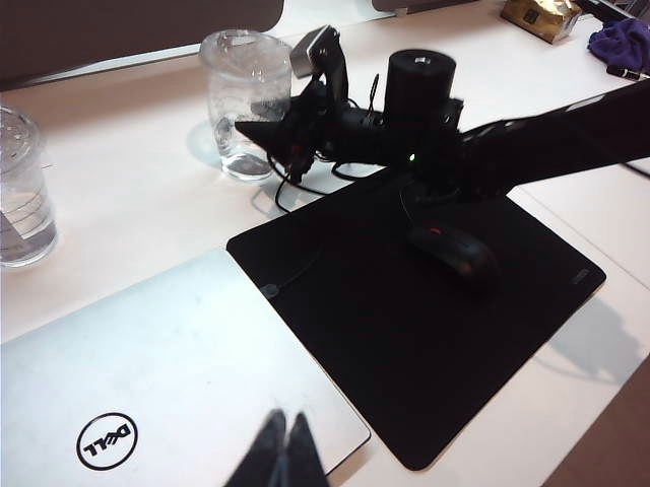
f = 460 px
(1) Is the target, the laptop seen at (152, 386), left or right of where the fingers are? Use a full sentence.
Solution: The laptop seen at (152, 386) lies to the gripper's left.
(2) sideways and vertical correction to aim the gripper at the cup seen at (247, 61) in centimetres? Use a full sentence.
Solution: To center the cup seen at (247, 61) on the tool axis, the gripper moves 7.8 cm left and 1.8 cm up.
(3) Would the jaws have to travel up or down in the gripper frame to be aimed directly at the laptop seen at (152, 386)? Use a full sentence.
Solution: To aim directly at the laptop seen at (152, 386), the end effector must shift, in its own frame, down.
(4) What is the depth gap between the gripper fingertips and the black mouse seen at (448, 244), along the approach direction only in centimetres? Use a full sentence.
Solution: The fingertips would draw level with the black mouse seen at (448, 244) after a forward move of 38.6 cm.
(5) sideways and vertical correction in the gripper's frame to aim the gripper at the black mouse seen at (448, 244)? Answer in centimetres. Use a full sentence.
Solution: The sideways and vertical offset from the gripper's axis to the black mouse seen at (448, 244) is 13.3 cm right and 16.8 cm down.
